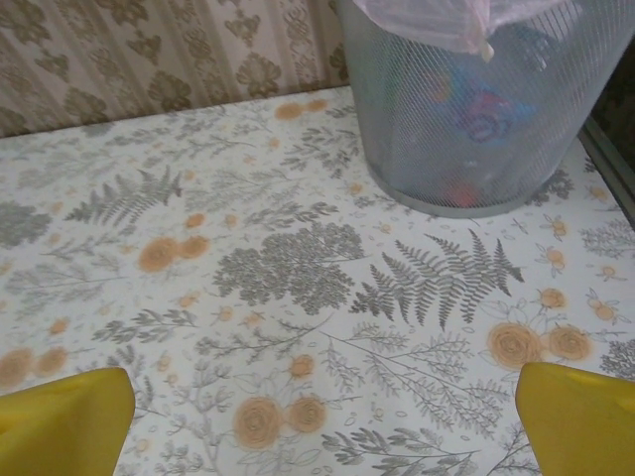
[request] Am I supposed to move up or down in my camera frame to point at the bin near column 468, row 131?
[reply] up
[request] State the lateral offset of the bin with respect to the gripper tips. Answer in cm. Just the number. Positive means right.
[reply] 11.8
[request] If the hand keeps moving straight where it points, how far until the fingertips are level with the bin in cm? Just the number.
[reply] 24.2
